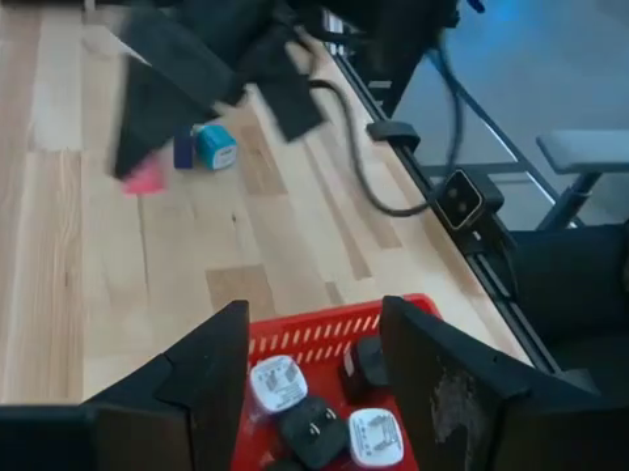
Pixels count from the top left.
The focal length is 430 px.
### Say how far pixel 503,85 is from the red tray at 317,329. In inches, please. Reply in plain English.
Just about 113.6in.

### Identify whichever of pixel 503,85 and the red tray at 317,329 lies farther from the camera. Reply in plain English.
It's pixel 503,85.

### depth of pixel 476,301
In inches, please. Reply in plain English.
The camera is 14.5in from pixel 476,301.

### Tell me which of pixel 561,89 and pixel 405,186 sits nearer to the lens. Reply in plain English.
That would be pixel 405,186.

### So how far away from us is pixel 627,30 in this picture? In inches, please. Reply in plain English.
Somewhere near 152.6in.

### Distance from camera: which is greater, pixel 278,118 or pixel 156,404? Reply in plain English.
Pixel 278,118 is the farther one.

